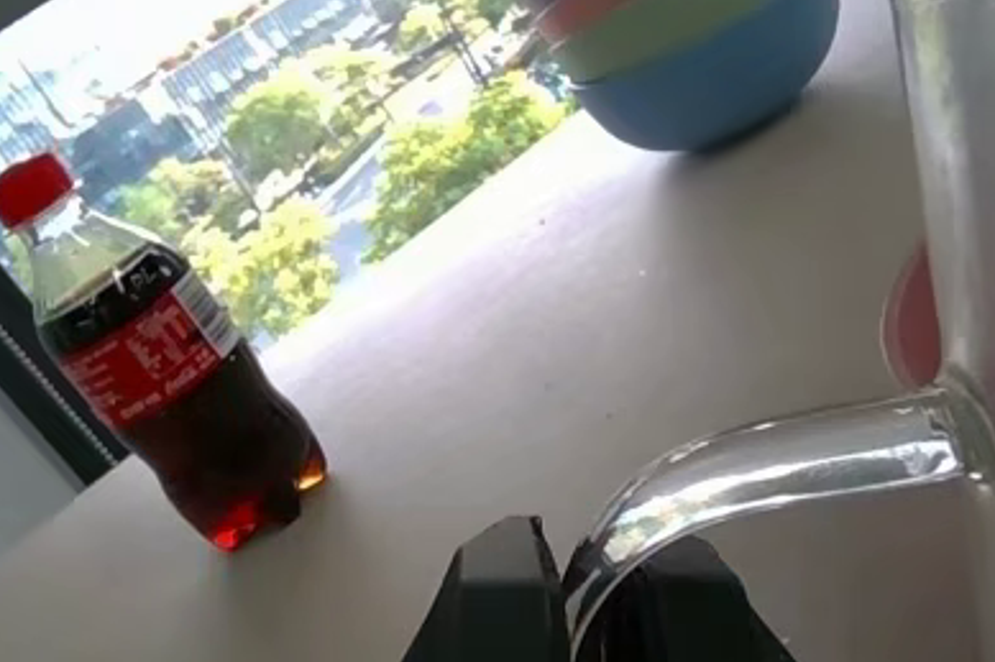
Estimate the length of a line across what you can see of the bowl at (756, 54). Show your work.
Actual size: about 10.7 cm
Opposite edges: (616, 134), (838, 8)
Size in pixels = sqrt((838 - 616)^2 + (134 - 8)^2) = 255 px
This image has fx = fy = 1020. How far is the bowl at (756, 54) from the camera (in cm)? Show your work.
Distance from the camera = focal length * actual size / size in pixels = 1020 * 10.7 / 255 = 42.8 cm
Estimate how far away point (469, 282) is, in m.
0.489
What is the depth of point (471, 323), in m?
0.450
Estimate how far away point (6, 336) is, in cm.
72.5
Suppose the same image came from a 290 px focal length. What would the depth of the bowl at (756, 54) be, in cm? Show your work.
Distance from the camera = focal length * actual size / size in pixels = 290 * 10.7 / 255 = 12.2 cm
